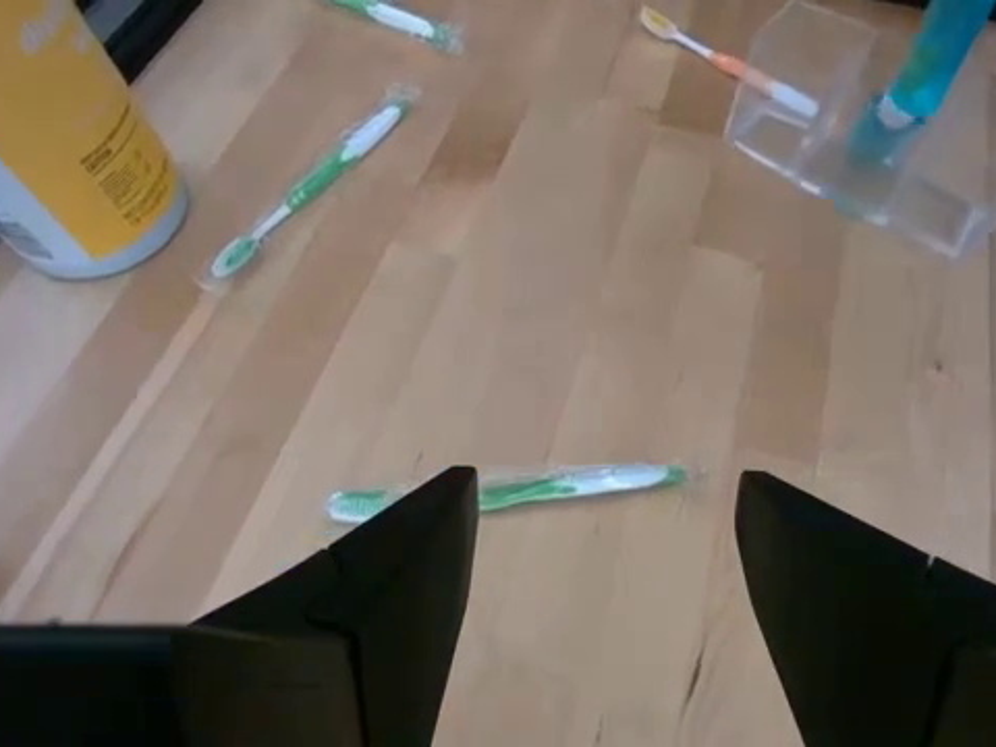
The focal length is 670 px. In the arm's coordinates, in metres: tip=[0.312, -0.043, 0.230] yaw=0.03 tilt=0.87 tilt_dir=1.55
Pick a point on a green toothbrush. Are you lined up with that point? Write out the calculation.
Green toothbrush: pixel (237, 256)
Where the gripper would land, going straight down: (537, 673)
Error right in the image ≈ -0.188 m
Error up in the image ≈ 0.236 m
Image right, in the arm's axes = (cos(yaw), sin(yaw)) = (cos(0.03), sin(0.03)) = (1.000, 0.030)
Image up, in the arm's axes = (-sin(yaw), cos(yaw)) = (-0.030, 1.000)
Move = error right · image right + error up · image up = -0.188 · (1.000, 0.030) + 0.236 · (-0.030, 1.000) = (-0.195, 0.230) m
New position = tip + move = (0.312, -0.043) + (-0.195, 0.230) = (0.117, 0.187) m
Length of the move = √((-0.195)² + 0.230²) = 0.302 m
Lined up (within 0.02 m)? 0.302 ≥ 0.02, so no
